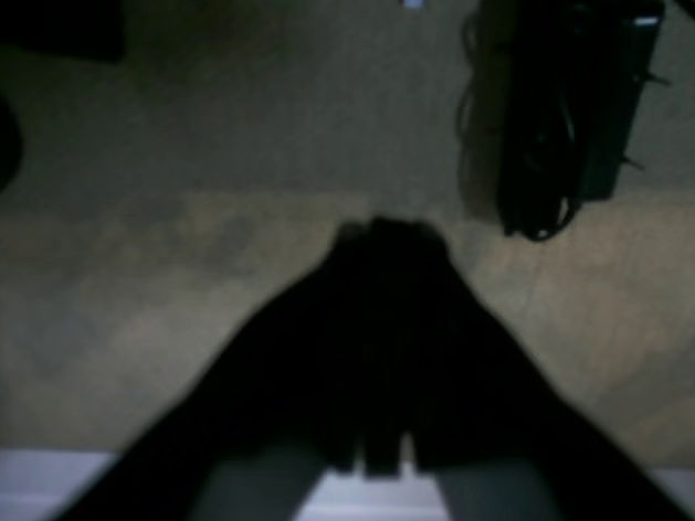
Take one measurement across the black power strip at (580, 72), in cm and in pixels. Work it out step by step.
True size ≈ 12.1 cm
Endpoints: (514, 60), (643, 85)
Size in pixels = sqrt((643 - 514)^2 + (85 - 60)^2) = 131 px
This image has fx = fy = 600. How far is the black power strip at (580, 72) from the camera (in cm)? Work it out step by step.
Distance = focal length * true size / size in pixels = 600 * 12.1 / 131 = 55.4 cm
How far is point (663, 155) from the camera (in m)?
0.692
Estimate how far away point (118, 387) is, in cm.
100.1
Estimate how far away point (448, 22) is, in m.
0.595
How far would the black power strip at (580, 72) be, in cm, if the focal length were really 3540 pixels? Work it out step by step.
Distance = focal length * true size / size in pixels = 3540 * 12.1 / 131 = 327.0 cm
